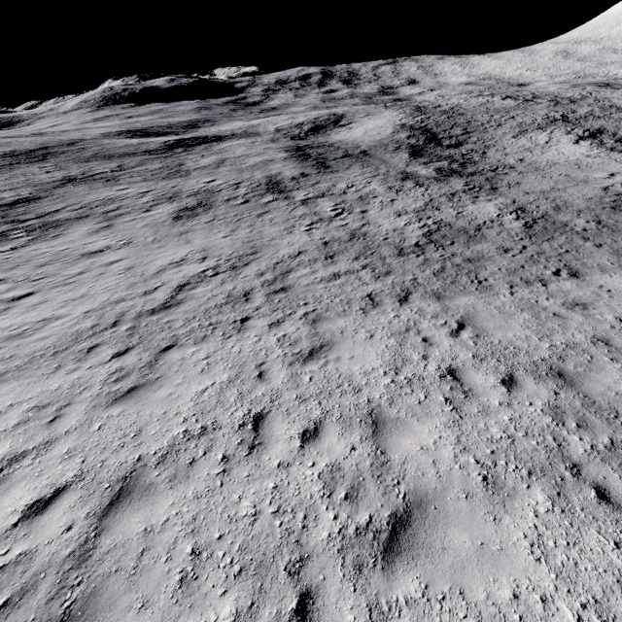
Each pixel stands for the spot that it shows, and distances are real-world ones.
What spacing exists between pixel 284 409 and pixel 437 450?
2.74m

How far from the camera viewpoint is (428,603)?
3.27m

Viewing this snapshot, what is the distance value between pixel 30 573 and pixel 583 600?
624 cm

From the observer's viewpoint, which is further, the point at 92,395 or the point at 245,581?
the point at 92,395

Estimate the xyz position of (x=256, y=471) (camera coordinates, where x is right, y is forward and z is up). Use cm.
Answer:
(-85, 480, -248)

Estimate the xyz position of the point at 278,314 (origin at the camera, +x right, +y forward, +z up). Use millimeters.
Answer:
(-997, 9523, -104)

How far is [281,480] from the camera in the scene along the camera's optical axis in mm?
4637

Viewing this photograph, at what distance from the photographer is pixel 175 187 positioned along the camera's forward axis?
2802 cm

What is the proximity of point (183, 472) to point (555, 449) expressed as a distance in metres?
5.80

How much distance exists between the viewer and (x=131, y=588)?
3568 mm

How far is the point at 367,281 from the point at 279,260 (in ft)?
14.1

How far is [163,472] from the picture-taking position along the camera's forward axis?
4.89 m

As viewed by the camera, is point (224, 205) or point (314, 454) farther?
point (224, 205)

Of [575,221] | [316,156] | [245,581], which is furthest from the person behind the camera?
[316,156]

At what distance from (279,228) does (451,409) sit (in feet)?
47.2

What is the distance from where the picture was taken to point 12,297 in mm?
12109

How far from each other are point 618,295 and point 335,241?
10545 millimetres

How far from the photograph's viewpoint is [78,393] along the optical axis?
686cm

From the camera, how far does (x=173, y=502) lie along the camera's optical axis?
4.45 metres

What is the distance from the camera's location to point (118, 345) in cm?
855

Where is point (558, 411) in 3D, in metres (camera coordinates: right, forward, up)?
(4.38, 5.50, -1.78)

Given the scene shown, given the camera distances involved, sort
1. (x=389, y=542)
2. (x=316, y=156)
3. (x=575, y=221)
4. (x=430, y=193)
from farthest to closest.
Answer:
(x=316, y=156) → (x=430, y=193) → (x=575, y=221) → (x=389, y=542)

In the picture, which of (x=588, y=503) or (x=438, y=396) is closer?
(x=588, y=503)
